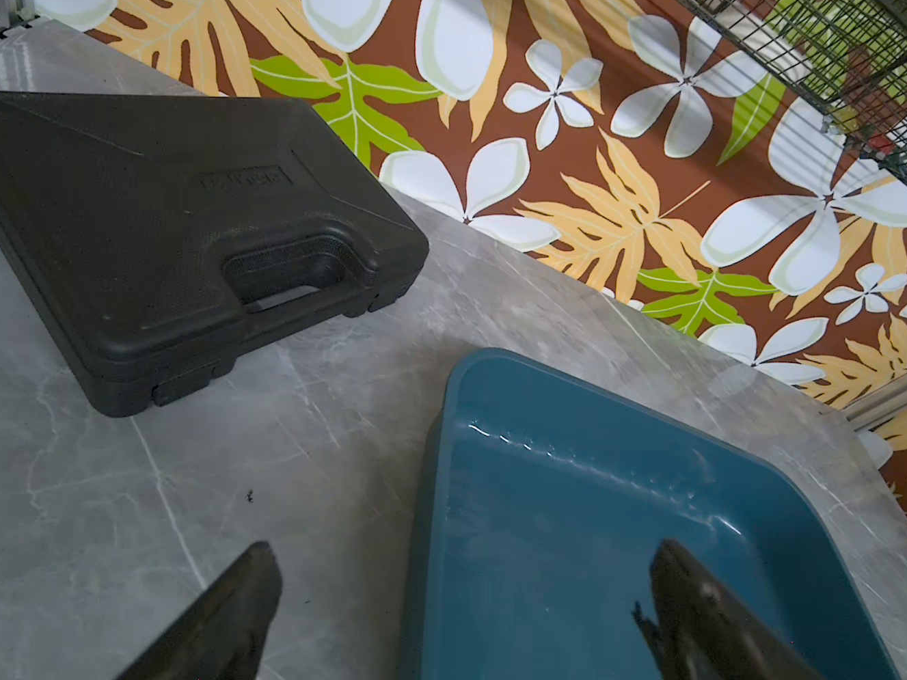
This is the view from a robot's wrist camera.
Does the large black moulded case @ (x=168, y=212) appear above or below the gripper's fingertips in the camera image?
The large black moulded case @ (x=168, y=212) appears above the gripper's fingertips in the camera image.

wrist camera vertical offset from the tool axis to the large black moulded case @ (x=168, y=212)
You need 1.6 cm up.

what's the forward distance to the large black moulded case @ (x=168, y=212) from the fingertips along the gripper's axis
19.5 cm or so.

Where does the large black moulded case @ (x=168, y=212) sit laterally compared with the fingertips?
That's 16.8 cm left.

